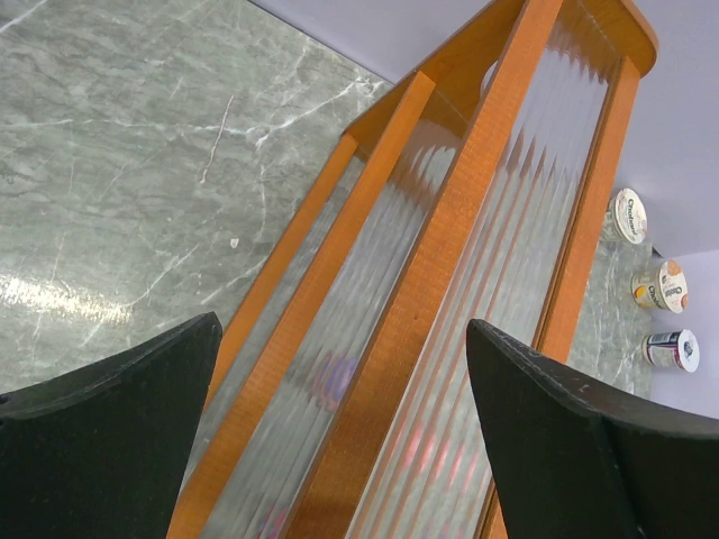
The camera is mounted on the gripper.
Operator: Measure the point at 171,428 to the point at 670,139, straight line. (in cm) Just the number.
Robot: 72.2
Operator: Can you tell if the point at 670,139 is closer to the camera than the point at 171,428? Return a boolean.
Robot: False
Operator: what is distance between the point at 416,378 and the point at 407,391
(in cm) Just the number.
Robot: 0.7
Operator: I'd like to know which is nearer the camera: the point at 604,267 or the point at 398,24.
Robot: point at 398,24
Operator: What's the camera depth reading for the point at 407,391 in cm? Just the number.
Robot: 18.2
